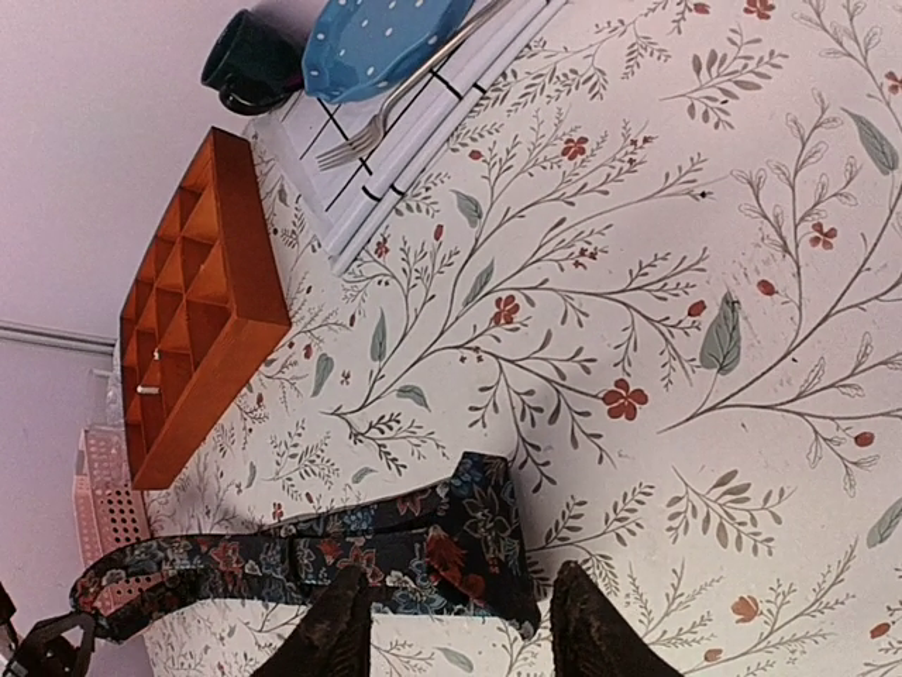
### Quick check: fingertips to the fabric at column 734, row 518, along the approach axis, how far? Use a full sentence.
The approach depth from the fingertips to the fabric at column 734, row 518 is about 4.9 centimetres.

### I need the approach-axis distance from the fingertips to the blue dotted plate at column 368, row 45. Use a full sentence.
Counting only the direction the gripper points, the blue dotted plate at column 368, row 45 is ahead of the jaw tips by 34.6 centimetres.

### How far are the pincers' tips from the fork at column 368, row 140? Use a full sentence.
From the end effector fingertips to the fork at column 368, row 140 it is 31.1 centimetres.

### What's the horizontal offset of the blue dotted plate at column 368, row 45 from the tool tip in this view? Use a full sentence.
To line the gripper up with the blue dotted plate at column 368, row 45, it needs to move 6.9 centimetres to the left.

